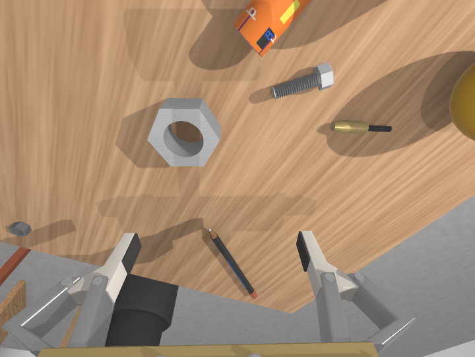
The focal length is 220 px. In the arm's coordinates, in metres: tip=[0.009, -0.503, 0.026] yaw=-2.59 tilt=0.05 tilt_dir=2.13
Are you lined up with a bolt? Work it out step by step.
Bolt: pixel (307, 82)
Going straight down, the gripper lands at: (222, 187)
Gap right in the picture ~ 0.052 m
Gap up in the picture ~ 0.085 m
Picture right, in the arm's axes = (cos(yaw), sin(yaw)) = (cos(-2.59), sin(-2.59)) = (-0.852, -0.524)
Picture up, in the arm's axes = (-sin(yaw), cos(yaw)) = (0.524, -0.852)
Move = gap right * picture right + gap up * picture up = 0.052 * (-0.852, -0.524) + 0.085 * (0.524, -0.852) = (0.000, -0.100) m
Goal = tip + move = (0.009, -0.503) + (0.000, -0.100) = (0.009, -0.603) m
Length of the move = sqrt(0.000**2 + (-0.100)**2) = 0.100 m
Lined up (within 0.02 m)? 0.100 >= 0.02, so no
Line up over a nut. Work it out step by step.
Nut: pixel (178, 147)
Going straight down, the gripper lands at: (222, 187)
Gap right in the picture ~ -0.027 m
Gap up in the picture ~ 0.044 m
Picture right, in the arm's axes = (cos(yaw), sin(yaw)) = (cos(-2.59), sin(-2.59)) = (-0.852, -0.524)
Picture up, in the arm's axes = (-sin(yaw), cos(yaw)) = (0.524, -0.852)
Move = gap right * picture right + gap up * picture up = -0.027 * (-0.852, -0.524) + 0.044 * (0.524, -0.852) = (0.046, -0.023) m
Goal = tip + move = (0.009, -0.503) + (0.046, -0.023) = (0.055, -0.526) m
Length of the move = sqrt(0.046**2 + (-0.023)**2) = 0.051 m
Lined up to begin with (within 0.02 m)? 0.051 >= 0.02, so no
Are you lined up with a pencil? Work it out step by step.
Pencil: pixel (232, 263)
Going straight down, the gripper lands at: (222, 187)
Gap right in the picture ~ 0.008 m
Gap up in the picture ~ -0.098 m
Picture right, in the arm's axes = (cos(yaw), sin(yaw)) = (cos(-2.59), sin(-2.59)) = (-0.852, -0.524)
Picture up, in the arm's axes = (-sin(yaw), cos(yaw)) = (0.524, -0.852)
Move = gap right * picture right + gap up * picture up = 0.008 * (-0.852, -0.524) + (-0.098) * (0.524, -0.852) = (-0.058, 0.079) m
Goal = tip + move = (0.009, -0.503) + (-0.058, 0.079) = (-0.049, -0.424) m
Length of the move = sqrt((-0.058)**2 + 0.079**2) = 0.098 m
Lined up (within 0.02 m)? 0.098 >= 0.02, so no
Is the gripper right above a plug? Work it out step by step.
Plug: pixel (357, 127)
Going straight down, the gripper lands at: (222, 187)
Gap right in the picture ~ 0.092 m
Gap up in the picture ~ 0.056 m
Picture right, in the arm's axes = (cos(yaw), sin(yaw)) = (cos(-2.59), sin(-2.59)) = (-0.852, -0.524)
Picture up, in the arm's axes = (-sin(yaw), cos(yaw)) = (0.524, -0.852)
Move = gap right * picture right + gap up * picture up = 0.092 * (-0.852, -0.524) + 0.056 * (0.524, -0.852) = (-0.049, -0.096) m
Goal = tip + move = (0.009, -0.503) + (-0.049, -0.096) = (-0.040, -0.599) m
Length of the move = sqrt((-0.049)**2 + (-0.096)**2) = 0.108 m
Lined up (within 0.02 m)? 0.108 >= 0.02, so no
